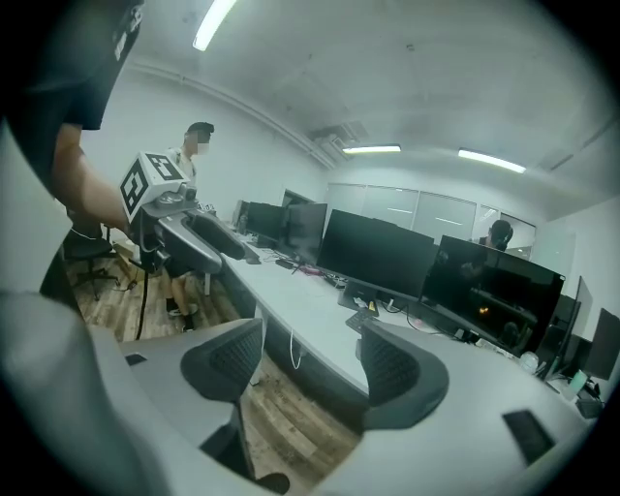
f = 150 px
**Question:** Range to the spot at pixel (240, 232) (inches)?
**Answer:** 62.8 in or so.

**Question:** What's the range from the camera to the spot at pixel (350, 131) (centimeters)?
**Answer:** It's 267.2 cm away.

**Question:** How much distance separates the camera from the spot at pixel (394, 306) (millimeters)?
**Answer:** Close to 742 mm.

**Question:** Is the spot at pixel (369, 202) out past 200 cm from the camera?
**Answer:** Yep

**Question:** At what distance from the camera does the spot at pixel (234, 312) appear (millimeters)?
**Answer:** About 1392 mm from the camera.

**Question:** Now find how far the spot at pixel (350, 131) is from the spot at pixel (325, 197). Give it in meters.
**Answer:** It's about 1.753 m.

